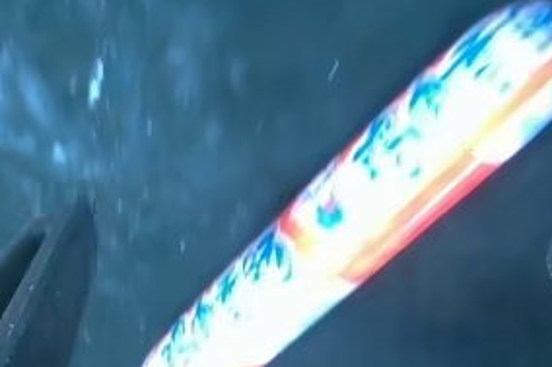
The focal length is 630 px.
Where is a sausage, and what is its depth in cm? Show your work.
Location: (368, 204)
Edge pixels: (333, 159), (409, 242)
Size in the image = √((409 - 333)² + (242 - 159)²) = 113 px
Real size ≈ 2.8 cm
Distance = focal length × real size / size in the image = 630 × 2.8 / 113 = 15.6 cm
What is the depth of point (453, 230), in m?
0.18
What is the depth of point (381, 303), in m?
0.20
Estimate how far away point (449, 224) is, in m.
0.18
